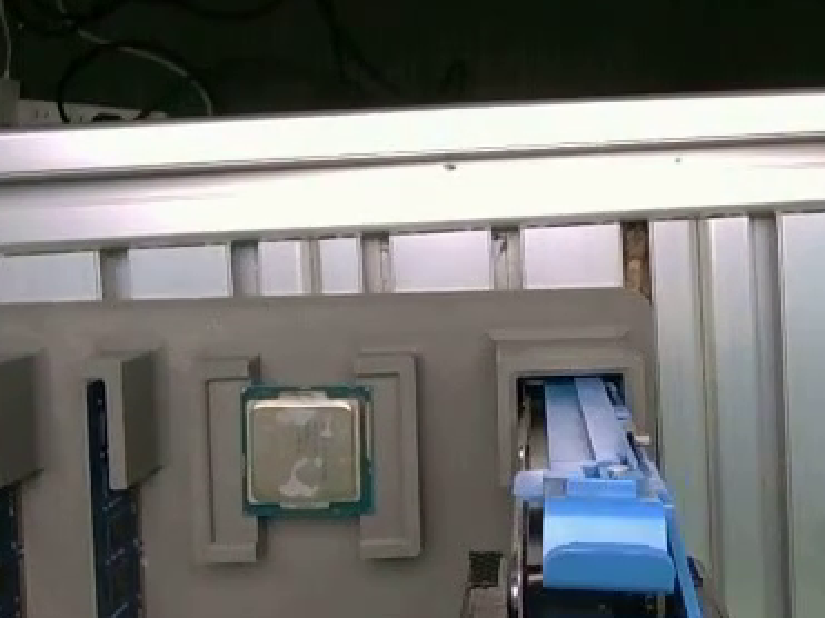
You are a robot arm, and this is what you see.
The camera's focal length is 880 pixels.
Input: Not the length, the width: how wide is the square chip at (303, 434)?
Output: Approximately 3.5 cm
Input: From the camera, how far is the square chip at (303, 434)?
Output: Approximately 25.1 cm
